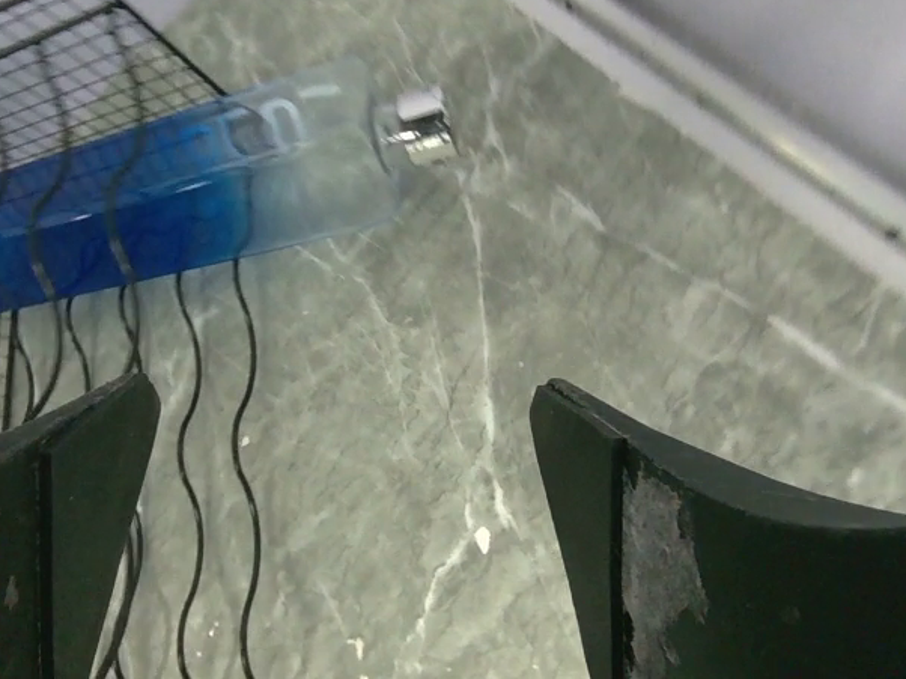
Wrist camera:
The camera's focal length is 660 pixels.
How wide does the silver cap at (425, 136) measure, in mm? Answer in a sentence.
The width of the silver cap at (425, 136) is 26mm.

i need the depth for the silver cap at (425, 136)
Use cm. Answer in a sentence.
Seen from the camera, the silver cap at (425, 136) lies at a depth of 28.2cm.

